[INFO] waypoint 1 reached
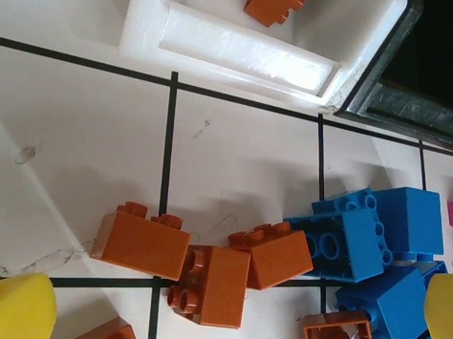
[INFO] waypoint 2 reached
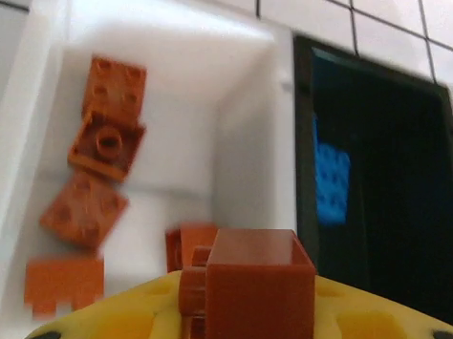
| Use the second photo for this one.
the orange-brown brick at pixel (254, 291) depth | 6.2 cm. |
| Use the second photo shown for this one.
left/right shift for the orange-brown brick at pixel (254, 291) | 0.2 cm to the right. |
